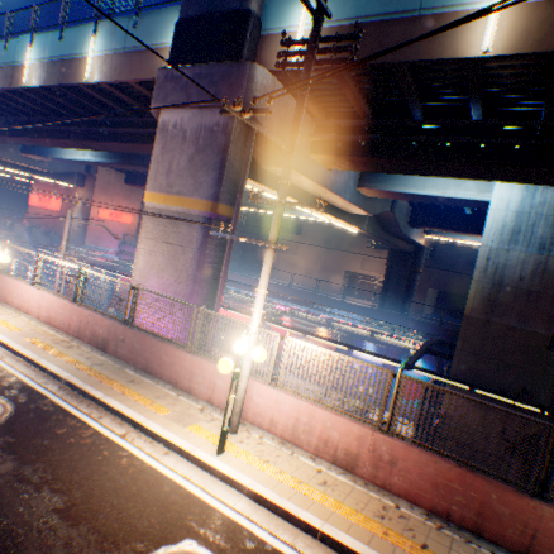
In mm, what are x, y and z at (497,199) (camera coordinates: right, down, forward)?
(9079, -3204, 16988)

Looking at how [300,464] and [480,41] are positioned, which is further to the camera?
[480,41]

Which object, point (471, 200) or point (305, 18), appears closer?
point (305, 18)

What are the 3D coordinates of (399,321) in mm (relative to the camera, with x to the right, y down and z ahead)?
(9058, 3340, 30437)

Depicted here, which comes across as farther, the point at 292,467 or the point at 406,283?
the point at 406,283

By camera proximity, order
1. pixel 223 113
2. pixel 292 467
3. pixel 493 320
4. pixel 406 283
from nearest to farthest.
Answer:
pixel 223 113
pixel 292 467
pixel 493 320
pixel 406 283

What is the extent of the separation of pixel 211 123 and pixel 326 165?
5.76 m

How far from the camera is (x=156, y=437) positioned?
806 cm

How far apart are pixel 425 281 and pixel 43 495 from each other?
48.8 m

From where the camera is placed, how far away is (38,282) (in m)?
14.0

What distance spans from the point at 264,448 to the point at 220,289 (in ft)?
19.0

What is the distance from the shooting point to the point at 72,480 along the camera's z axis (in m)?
6.40

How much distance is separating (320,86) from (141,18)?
309 inches

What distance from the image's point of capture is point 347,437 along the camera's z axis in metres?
8.15

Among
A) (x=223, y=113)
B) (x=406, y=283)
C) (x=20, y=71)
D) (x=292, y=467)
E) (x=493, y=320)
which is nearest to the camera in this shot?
(x=223, y=113)

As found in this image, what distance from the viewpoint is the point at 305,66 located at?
26.9ft

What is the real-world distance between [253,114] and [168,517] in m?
6.49

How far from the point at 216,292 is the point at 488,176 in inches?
384

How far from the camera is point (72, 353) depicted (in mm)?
11343

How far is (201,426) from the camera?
342 inches

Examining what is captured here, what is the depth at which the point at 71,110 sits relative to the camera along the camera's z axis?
22.5m

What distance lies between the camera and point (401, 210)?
90.9ft

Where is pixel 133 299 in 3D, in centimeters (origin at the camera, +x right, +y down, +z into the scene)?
(-409, 63, 1138)
